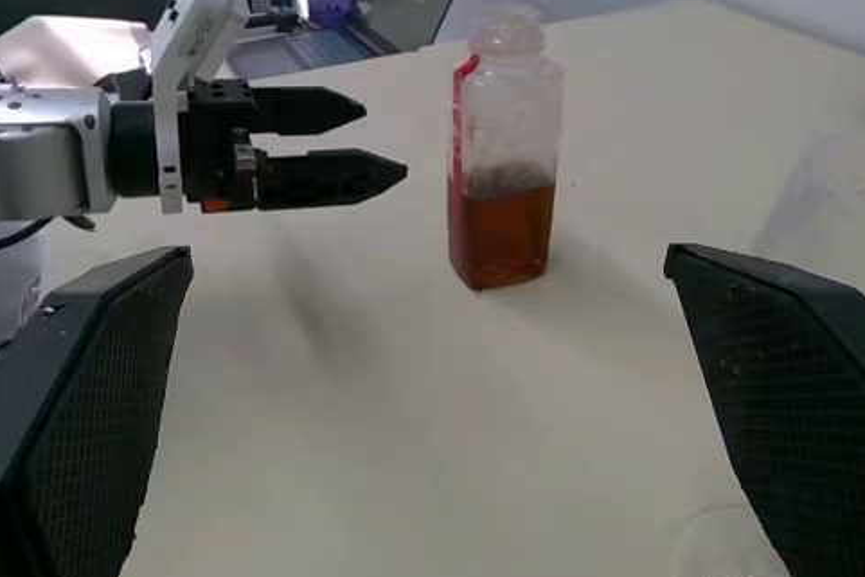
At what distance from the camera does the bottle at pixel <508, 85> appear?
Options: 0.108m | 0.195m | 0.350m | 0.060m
0.350m

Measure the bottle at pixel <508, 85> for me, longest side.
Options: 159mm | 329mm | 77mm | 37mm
159mm

